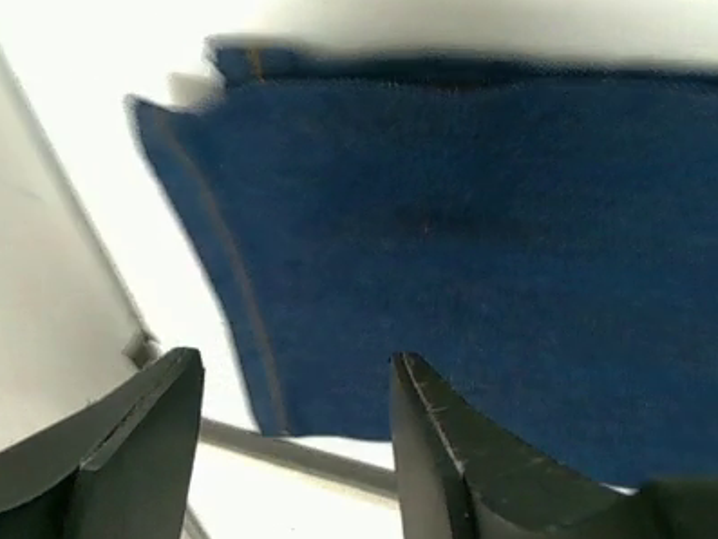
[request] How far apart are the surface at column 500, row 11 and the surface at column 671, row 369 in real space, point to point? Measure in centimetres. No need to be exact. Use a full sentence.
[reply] The surface at column 671, row 369 lies at a distance from the surface at column 500, row 11 of about 12 cm.
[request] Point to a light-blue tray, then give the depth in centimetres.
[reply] This image doesn't seem to have a light-blue tray in it.
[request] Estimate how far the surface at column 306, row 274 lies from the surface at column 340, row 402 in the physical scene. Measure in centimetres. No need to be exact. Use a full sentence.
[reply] Between the surface at column 340, row 402 and the surface at column 306, row 274, the distance is 8 cm.
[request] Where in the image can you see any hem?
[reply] column 230, row 264
